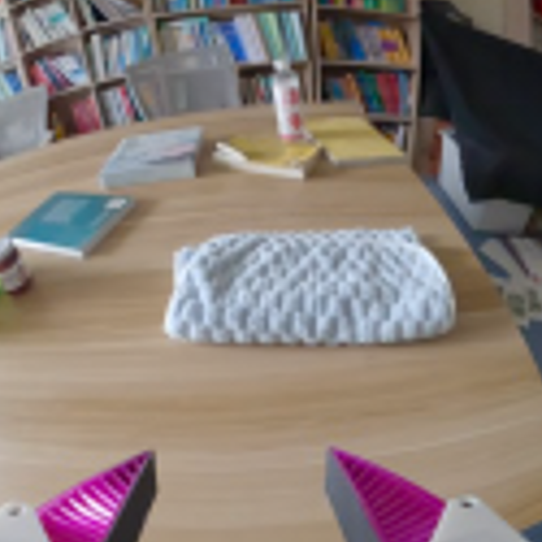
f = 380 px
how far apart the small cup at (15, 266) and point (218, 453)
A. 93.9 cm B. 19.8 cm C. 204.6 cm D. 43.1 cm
D
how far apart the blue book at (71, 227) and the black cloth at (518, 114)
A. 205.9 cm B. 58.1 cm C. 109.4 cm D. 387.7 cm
A
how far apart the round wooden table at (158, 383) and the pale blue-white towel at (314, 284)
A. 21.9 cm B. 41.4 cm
A
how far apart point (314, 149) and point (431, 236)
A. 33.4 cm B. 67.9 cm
A
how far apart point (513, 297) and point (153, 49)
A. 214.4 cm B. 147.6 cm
A
